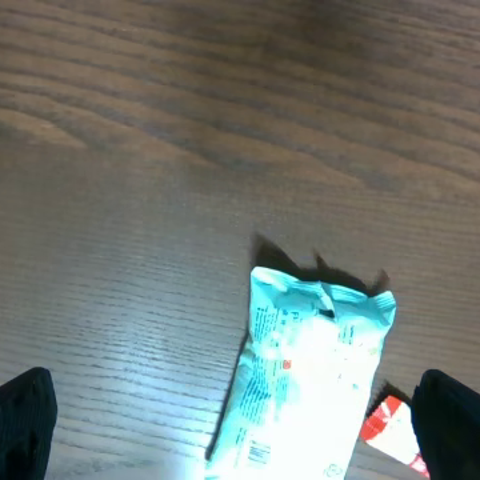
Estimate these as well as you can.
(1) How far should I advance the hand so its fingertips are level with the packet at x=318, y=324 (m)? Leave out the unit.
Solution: 0.117
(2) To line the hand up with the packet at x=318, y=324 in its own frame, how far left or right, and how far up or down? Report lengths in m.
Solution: 0.047 to the right, 0.069 down
